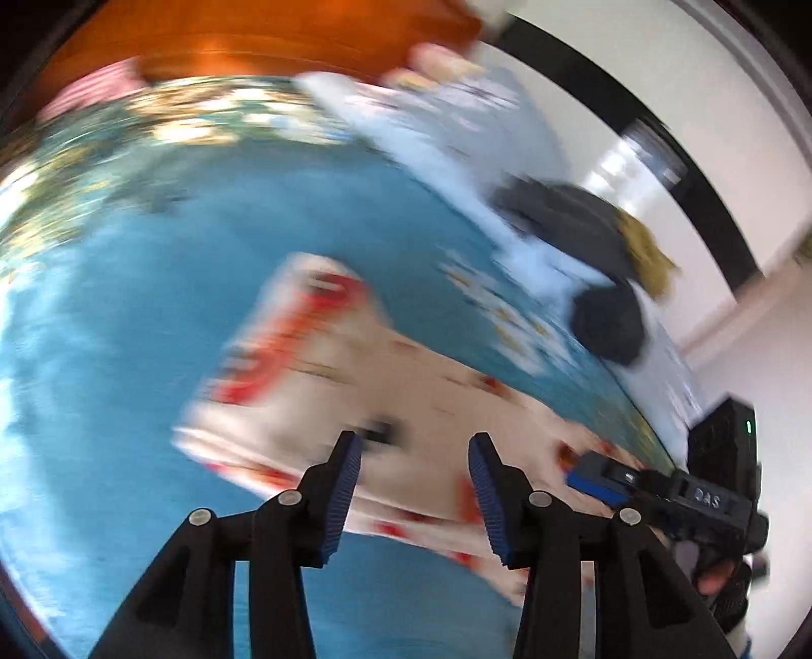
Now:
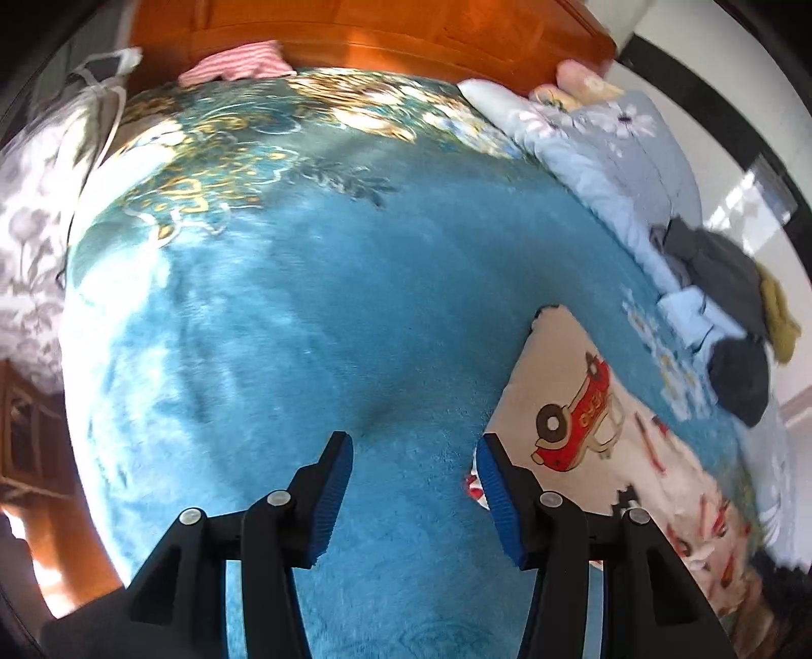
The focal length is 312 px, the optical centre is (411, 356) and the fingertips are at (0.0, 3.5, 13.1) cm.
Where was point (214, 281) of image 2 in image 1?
[36, 316]
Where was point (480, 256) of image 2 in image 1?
[269, 245]
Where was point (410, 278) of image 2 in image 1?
[186, 278]
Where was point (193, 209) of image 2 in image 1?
[29, 252]
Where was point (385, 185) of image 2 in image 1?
[185, 195]
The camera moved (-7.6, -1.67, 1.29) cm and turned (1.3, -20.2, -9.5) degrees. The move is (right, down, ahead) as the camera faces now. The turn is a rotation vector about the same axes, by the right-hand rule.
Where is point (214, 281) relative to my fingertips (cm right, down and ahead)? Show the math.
Match in image 1: (36, 316)
Lens distortion: too large to triangulate
Depth ≈ 14.5 cm
Right of the camera ≈ -11.0 cm
Down from the camera ≈ -4.2 cm
Offset = (right, down, depth) - fingertips = (-11.0, -4.2, 14.5) - (0.0, 3.5, 13.1) = (-11.0, -7.7, 1.4) cm
Between the fingers? no
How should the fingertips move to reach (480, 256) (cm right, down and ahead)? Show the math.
Match in image 1: (269, 245)
Lens distortion: too large to triangulate
Depth ≈ 23.5 cm
Right of the camera ≈ 5.5 cm
Down from the camera ≈ -8.0 cm
Offset = (right, down, depth) - fingertips = (5.5, -8.0, 23.5) - (0.0, 3.5, 13.1) = (5.5, -11.5, 10.4) cm
Between the fingers? no
